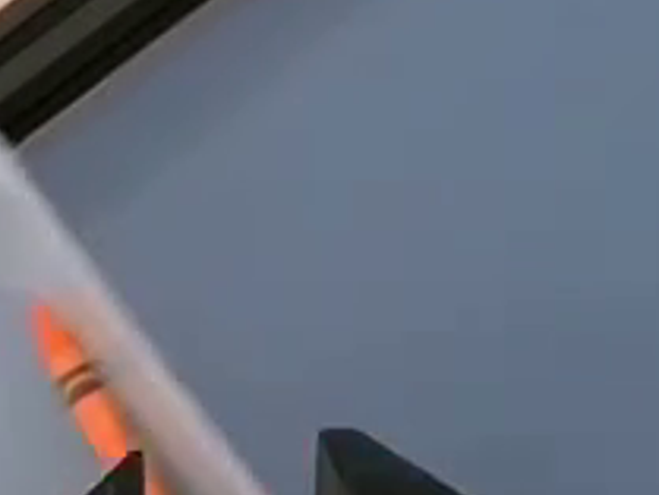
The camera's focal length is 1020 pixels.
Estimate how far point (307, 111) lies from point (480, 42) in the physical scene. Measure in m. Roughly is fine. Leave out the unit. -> 0.04
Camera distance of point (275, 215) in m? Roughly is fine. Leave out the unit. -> 0.23
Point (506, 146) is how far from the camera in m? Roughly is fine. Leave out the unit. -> 0.23
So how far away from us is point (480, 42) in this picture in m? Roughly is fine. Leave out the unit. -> 0.24
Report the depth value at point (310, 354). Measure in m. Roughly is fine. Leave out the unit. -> 0.22
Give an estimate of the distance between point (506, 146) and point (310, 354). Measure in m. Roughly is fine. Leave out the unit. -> 0.06
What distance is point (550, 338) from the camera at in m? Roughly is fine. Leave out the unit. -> 0.22
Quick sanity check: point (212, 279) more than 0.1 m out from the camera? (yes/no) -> Yes.
